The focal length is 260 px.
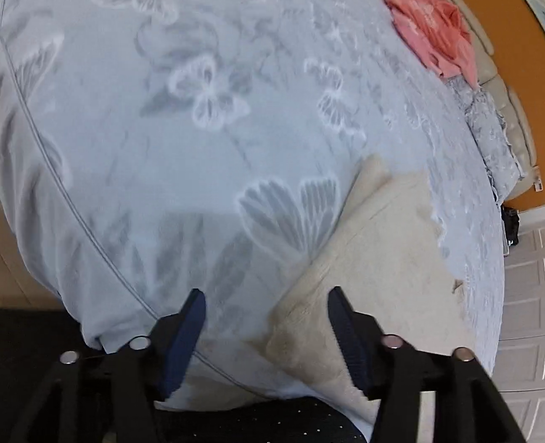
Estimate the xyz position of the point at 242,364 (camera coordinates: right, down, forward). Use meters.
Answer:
(-0.020, 0.099, 0.160)

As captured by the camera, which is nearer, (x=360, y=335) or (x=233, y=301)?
(x=360, y=335)

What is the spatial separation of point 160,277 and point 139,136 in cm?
9.6

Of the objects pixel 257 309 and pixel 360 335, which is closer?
pixel 360 335

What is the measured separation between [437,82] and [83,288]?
1.353 meters

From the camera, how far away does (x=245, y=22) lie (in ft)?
0.820

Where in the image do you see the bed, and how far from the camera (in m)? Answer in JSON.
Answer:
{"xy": [106, 128], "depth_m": 0.144}

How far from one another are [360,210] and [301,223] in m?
0.076

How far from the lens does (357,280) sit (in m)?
0.228

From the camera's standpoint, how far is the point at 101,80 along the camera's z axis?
150 millimetres

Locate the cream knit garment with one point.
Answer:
(384,262)

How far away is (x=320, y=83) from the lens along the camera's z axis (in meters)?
0.281

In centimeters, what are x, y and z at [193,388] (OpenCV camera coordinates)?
(-5.1, 11.1, 14.0)

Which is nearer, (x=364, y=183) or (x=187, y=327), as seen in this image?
(x=187, y=327)

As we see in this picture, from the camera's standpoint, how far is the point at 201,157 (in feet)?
0.585

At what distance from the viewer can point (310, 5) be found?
35.2 cm

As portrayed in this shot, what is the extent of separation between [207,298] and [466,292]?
59.1cm

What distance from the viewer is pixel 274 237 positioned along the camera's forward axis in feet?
0.659

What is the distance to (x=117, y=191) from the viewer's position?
0.139m
